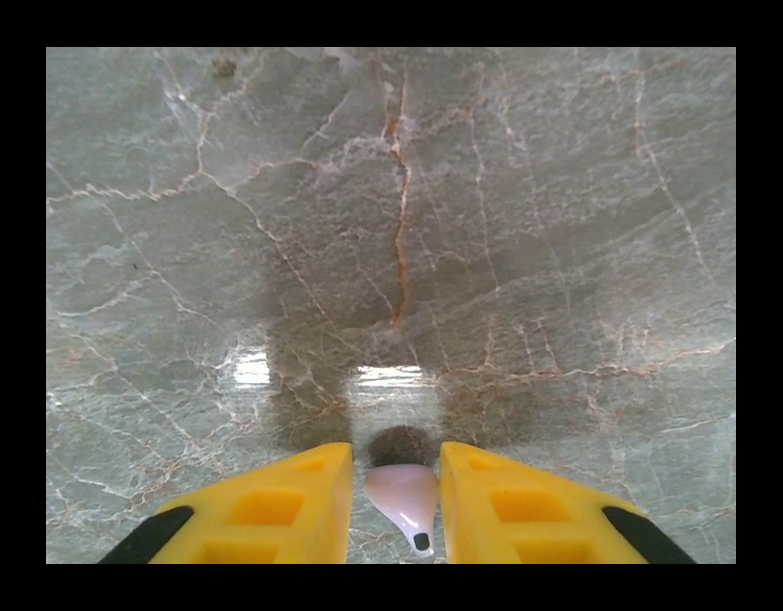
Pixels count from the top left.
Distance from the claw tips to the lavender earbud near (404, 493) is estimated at 0.3 in.
